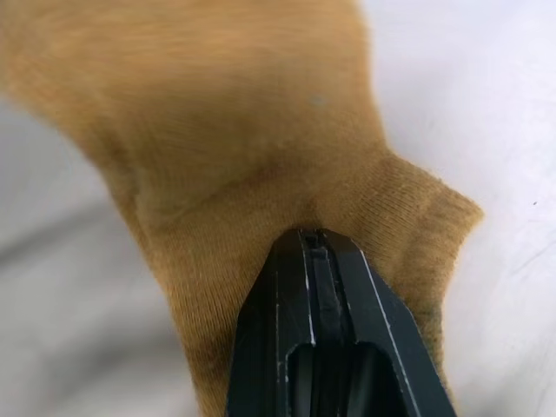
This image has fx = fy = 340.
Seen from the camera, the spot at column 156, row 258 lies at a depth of 0.083 meters.
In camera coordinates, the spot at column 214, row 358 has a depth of 0.082 meters.
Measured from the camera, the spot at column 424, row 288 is 0.088 meters away.
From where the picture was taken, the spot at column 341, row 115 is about 0.093 meters away.
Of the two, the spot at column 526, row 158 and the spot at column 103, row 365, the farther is the spot at column 526, row 158.
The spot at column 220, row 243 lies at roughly 0.086 meters from the camera.
